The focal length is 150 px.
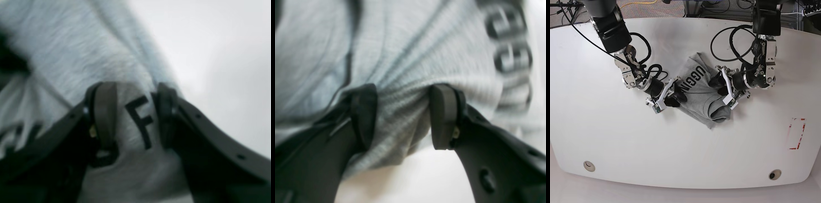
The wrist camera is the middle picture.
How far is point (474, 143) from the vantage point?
0.077 metres

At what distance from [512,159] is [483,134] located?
16 mm

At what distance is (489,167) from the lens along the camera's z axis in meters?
0.068

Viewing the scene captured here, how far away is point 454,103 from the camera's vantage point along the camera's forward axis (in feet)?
0.277

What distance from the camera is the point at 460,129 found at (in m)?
0.086

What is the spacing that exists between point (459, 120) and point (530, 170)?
0.124 ft

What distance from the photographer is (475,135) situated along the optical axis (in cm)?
7.6

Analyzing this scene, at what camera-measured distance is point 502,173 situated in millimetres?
62

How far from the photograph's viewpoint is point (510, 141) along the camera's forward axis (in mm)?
61

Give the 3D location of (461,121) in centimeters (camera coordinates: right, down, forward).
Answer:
(2.8, 1.1, 8.4)

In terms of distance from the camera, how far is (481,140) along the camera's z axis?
0.073m

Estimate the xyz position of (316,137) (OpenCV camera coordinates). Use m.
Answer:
(-0.039, 0.015, 0.062)

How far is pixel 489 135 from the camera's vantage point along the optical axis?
68 mm

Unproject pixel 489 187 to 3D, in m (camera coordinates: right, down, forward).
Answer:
(0.035, 0.039, 0.068)
